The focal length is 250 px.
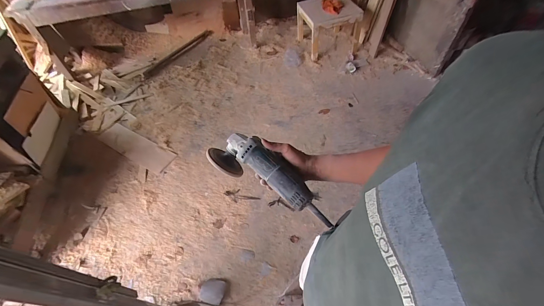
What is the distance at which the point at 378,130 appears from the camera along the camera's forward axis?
6.760ft

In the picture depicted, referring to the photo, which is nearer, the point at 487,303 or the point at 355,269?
the point at 487,303

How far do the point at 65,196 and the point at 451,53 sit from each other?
10.988ft

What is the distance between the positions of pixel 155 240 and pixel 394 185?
5.695ft

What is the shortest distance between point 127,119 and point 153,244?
1413mm

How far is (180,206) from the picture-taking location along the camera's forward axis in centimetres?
181.1

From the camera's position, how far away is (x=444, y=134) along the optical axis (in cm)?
23.7

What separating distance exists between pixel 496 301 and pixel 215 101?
100.31 inches

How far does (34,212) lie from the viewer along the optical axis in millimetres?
1707

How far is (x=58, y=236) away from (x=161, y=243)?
81.9 cm

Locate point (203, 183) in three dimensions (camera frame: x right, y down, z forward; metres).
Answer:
(-0.518, 0.230, 1.916)

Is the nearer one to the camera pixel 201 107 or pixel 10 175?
pixel 10 175

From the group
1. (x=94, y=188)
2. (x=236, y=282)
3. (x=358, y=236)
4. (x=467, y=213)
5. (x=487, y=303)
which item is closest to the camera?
(x=487, y=303)

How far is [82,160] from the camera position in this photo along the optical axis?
2.013 metres

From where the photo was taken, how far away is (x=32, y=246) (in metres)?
1.665

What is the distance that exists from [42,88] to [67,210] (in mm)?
935

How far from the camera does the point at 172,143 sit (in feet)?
7.269

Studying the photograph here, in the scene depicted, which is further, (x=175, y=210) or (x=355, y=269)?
(x=175, y=210)

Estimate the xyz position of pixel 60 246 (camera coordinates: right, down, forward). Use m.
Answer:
(-1.409, 0.625, 1.699)

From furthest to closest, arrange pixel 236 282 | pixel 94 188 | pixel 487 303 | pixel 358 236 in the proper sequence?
pixel 94 188, pixel 236 282, pixel 358 236, pixel 487 303

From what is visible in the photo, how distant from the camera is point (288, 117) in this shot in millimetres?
2276

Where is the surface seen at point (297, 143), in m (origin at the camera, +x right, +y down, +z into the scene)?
(0.209, -0.081, 2.065)

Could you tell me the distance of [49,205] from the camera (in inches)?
70.84
